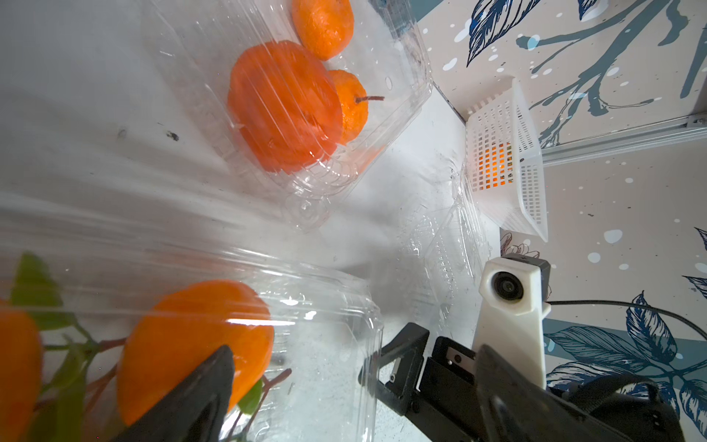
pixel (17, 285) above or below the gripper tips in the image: Above.
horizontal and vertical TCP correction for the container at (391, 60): Right 5.7cm, up 11.4cm.
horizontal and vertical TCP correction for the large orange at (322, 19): Left 2.5cm, up 13.3cm.
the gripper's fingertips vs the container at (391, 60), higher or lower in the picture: Lower.
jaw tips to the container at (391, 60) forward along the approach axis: 35.1cm.
